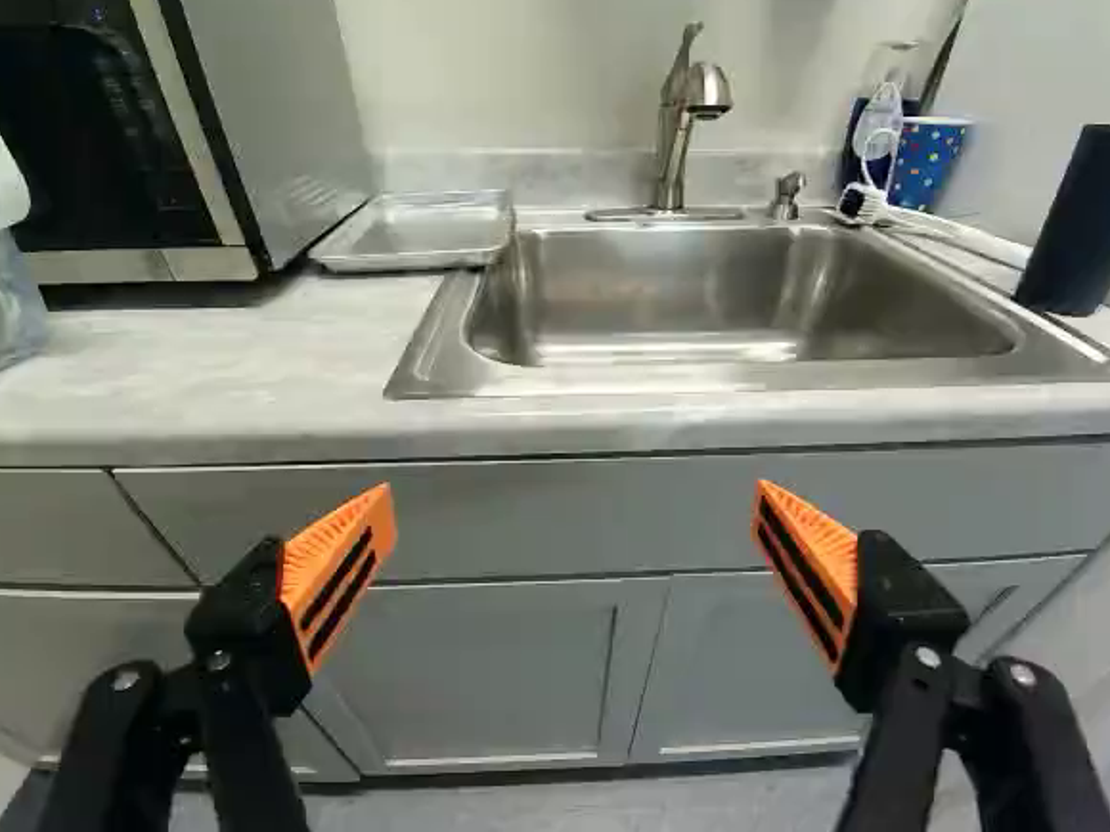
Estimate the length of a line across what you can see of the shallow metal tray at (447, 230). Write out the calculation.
Physical size: about 23.8 cm
Opposite edges: (331, 234), (511, 228)
Size in pixels = sqrt((511 - 331)^2 + (234 - 228)^2) = 180 px
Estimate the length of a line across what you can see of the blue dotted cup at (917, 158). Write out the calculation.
Physical size: about 7.8 cm
Opposite edges: (896, 153), (952, 167)
Size in pixels = sqrt((952 - 896)^2 + (167 - 153)^2) = 58 px
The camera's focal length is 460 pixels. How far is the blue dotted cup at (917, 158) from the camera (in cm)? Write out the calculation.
Distance = focal length * physical size / size in pixels = 460 * 7.8 / 58 = 61.9 cm
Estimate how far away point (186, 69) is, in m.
0.366
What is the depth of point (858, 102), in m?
0.721
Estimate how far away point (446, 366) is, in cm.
38.1
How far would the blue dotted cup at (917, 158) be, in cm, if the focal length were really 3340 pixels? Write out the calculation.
Distance = focal length * physical size / size in pixels = 3340 * 7.8 / 58 = 449.2 cm
